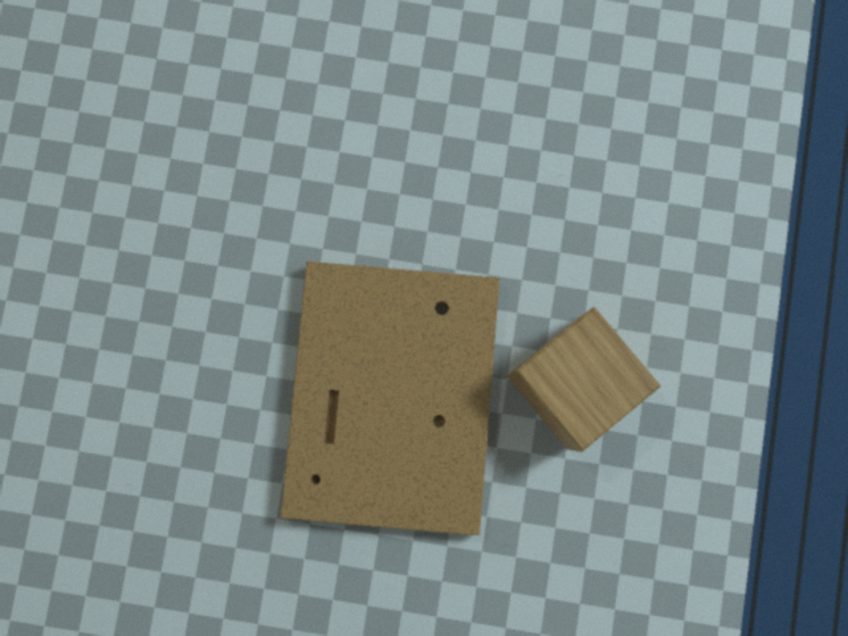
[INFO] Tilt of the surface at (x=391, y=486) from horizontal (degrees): 0
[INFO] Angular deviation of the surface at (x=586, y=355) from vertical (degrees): 90
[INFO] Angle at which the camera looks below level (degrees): 84
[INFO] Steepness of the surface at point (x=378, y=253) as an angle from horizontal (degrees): 0
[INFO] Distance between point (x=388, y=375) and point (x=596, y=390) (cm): 8
